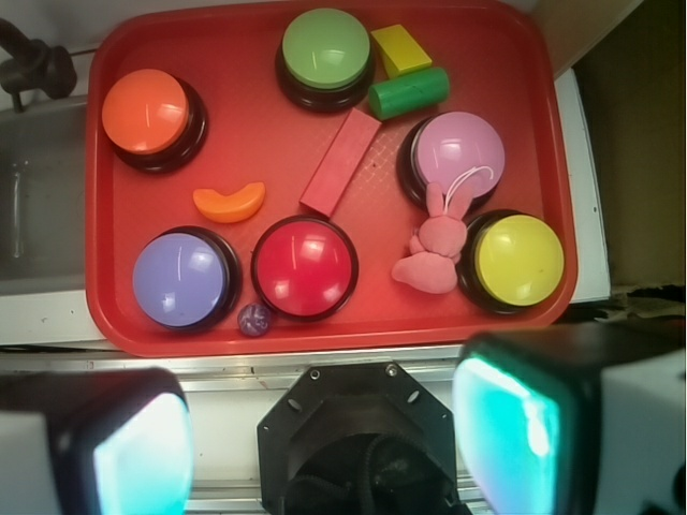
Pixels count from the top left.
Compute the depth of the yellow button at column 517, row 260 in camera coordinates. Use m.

0.266 meters

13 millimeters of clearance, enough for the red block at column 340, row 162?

Nope

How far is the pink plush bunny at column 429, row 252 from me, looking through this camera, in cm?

26.9 centimeters

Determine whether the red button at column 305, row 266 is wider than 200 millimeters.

Nope

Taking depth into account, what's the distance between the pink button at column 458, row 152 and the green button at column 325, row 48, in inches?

5.3 inches

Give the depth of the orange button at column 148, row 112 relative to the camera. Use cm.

27.1 centimeters

